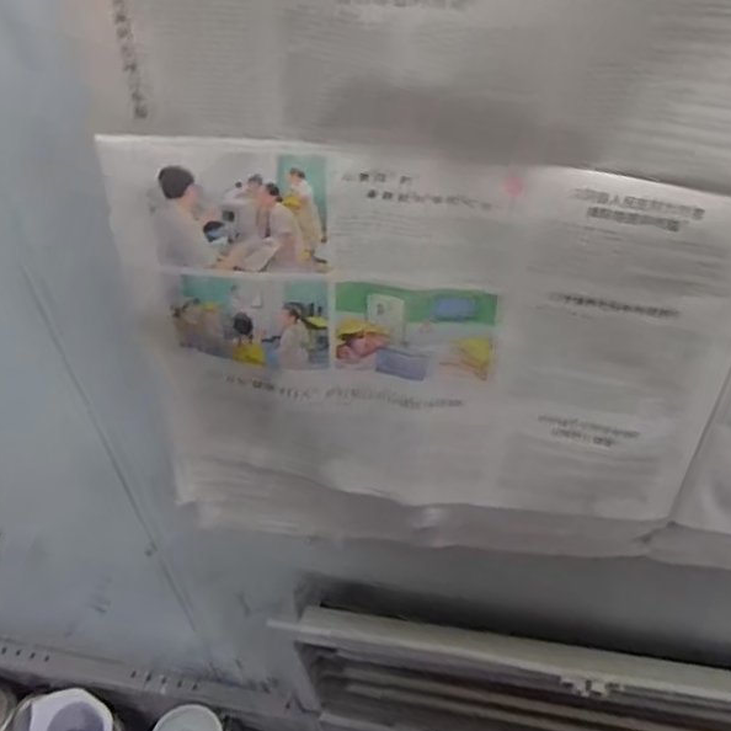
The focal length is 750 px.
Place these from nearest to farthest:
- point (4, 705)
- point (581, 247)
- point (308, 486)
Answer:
point (581, 247)
point (308, 486)
point (4, 705)

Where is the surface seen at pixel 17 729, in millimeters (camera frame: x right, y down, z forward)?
(-615, 642, 1383)

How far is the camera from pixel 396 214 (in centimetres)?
44.9

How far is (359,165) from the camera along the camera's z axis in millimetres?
434

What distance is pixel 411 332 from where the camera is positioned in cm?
49.2

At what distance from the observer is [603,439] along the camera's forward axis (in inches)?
20.28

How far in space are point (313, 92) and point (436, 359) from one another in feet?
0.62

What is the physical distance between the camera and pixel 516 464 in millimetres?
542

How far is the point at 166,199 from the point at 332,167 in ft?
0.34

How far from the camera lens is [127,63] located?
40.7 centimetres

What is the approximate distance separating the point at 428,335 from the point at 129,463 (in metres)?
0.43

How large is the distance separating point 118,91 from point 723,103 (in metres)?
0.32

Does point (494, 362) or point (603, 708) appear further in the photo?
point (603, 708)

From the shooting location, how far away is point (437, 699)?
100.9 centimetres

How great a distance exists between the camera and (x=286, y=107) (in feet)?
1.37

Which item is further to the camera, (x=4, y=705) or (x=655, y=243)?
(x=4, y=705)

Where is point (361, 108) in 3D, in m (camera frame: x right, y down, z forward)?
(-0.002, -0.142, 0.410)

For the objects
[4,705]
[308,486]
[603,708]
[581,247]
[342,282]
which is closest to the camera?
[581,247]

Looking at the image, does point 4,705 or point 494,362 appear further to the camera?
point 4,705

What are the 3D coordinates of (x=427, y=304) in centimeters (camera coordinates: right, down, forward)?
(4.0, -3.9, 47.8)

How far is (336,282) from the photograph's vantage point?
0.48 m

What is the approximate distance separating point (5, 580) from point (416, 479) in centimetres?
87.3

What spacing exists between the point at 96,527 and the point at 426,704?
1.594 ft
